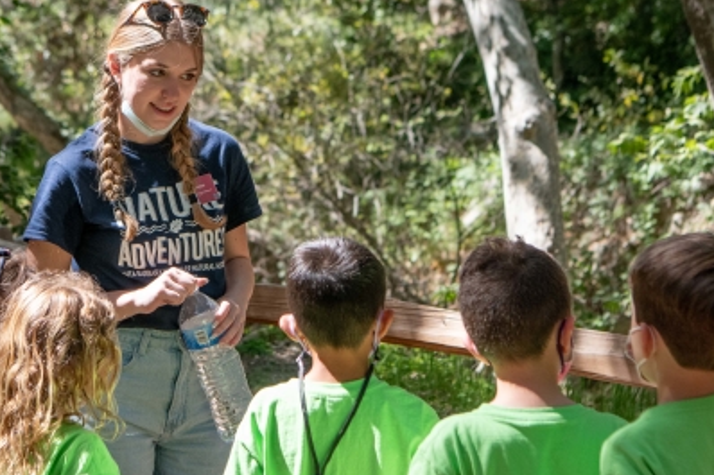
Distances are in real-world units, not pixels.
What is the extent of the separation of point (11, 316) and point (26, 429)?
198mm

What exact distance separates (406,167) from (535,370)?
7620mm

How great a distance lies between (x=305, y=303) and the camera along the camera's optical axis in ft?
7.87

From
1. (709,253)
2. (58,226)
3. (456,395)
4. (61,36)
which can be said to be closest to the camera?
(709,253)

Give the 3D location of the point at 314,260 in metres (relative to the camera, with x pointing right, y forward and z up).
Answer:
(-0.07, 2.39, -0.04)

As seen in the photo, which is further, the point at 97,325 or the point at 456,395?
the point at 456,395

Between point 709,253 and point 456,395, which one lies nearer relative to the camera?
point 709,253

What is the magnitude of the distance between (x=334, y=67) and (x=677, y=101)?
8.92 ft

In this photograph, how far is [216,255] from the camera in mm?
3117

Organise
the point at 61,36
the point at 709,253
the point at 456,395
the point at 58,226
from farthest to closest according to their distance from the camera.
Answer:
the point at 61,36 → the point at 456,395 → the point at 58,226 → the point at 709,253

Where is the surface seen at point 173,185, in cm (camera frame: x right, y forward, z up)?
(-40, 303, 11)

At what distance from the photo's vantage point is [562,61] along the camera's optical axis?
13399 millimetres

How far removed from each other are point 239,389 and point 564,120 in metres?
10.3

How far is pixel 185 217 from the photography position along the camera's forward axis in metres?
3.05

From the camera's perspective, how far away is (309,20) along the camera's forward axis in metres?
10.8

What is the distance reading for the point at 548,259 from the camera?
2.27 metres

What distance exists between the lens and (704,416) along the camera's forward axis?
2.13 m

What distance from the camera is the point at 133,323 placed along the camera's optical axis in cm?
299

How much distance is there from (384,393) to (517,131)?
16.4 feet

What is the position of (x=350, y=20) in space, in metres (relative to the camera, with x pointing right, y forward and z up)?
(-0.05, 11.77, 1.84)

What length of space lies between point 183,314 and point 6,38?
10.7 metres

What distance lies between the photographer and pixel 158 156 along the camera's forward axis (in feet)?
9.94

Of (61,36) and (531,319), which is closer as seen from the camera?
(531,319)
